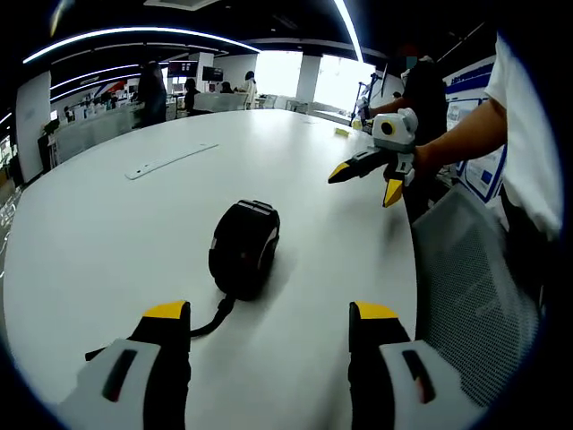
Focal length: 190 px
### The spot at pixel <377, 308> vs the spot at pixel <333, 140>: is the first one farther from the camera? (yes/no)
No

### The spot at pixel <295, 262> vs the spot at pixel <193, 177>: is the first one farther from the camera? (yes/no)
No

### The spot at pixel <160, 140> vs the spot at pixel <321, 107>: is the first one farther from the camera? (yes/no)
No

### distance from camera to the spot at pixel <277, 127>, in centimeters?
88.9 centimetres

